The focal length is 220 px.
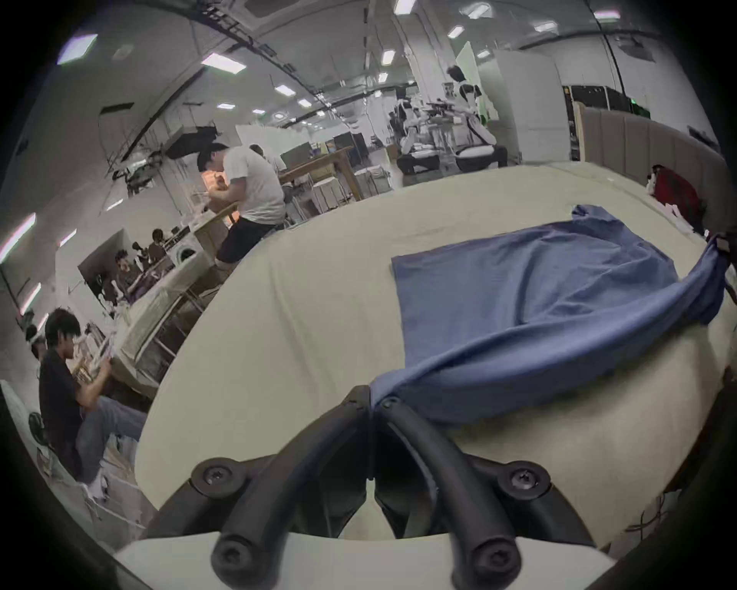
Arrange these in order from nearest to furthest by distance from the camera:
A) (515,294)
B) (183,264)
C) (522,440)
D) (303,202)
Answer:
(522,440) → (515,294) → (183,264) → (303,202)

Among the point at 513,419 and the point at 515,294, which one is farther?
the point at 515,294

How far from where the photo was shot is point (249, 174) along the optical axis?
111.5 cm

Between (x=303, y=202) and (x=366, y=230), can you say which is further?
(x=303, y=202)

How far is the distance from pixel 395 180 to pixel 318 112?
537.5 cm

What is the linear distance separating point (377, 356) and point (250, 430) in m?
0.229

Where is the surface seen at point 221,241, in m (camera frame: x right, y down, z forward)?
(-1.601, -0.584, 1.976)

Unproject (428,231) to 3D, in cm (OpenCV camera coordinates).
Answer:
(15.0, -16.2, 52.4)

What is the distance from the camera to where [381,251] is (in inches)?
20.41

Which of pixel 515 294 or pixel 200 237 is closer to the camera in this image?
pixel 515 294

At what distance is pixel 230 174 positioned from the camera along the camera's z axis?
41.06 inches

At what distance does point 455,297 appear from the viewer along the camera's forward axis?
0.325 m

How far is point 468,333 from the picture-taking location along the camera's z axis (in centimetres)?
26.3

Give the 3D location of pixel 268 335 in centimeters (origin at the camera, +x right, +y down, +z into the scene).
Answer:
(-20.8, 8.2, 42.0)

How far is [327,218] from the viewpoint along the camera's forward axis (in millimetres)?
925

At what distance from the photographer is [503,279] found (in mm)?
309

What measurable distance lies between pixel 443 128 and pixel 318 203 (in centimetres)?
243.9

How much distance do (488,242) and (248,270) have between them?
2.713 ft

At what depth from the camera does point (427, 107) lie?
2216 millimetres

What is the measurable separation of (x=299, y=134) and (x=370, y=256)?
813.7 cm

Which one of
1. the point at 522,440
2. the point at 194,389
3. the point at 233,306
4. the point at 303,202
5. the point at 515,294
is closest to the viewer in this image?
the point at 522,440

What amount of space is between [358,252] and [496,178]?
68.7 centimetres

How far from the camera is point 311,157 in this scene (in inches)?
64.96
